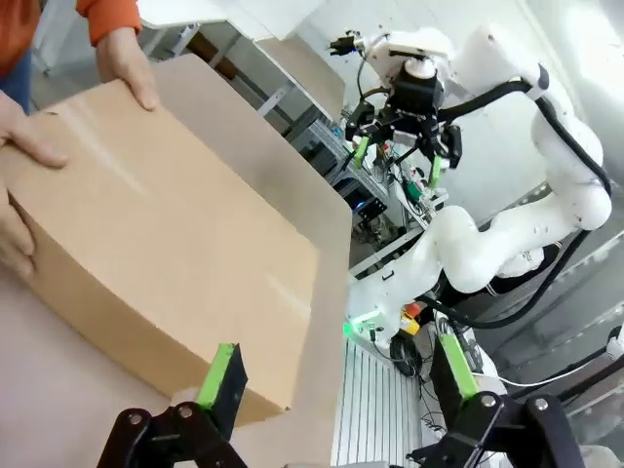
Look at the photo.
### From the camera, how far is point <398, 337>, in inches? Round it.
40in.

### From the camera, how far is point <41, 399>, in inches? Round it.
8in.

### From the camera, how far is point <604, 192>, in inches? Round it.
20in.

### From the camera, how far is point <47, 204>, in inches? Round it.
8in.

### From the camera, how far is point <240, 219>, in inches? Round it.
15in.

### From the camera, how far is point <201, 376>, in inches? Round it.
11in.

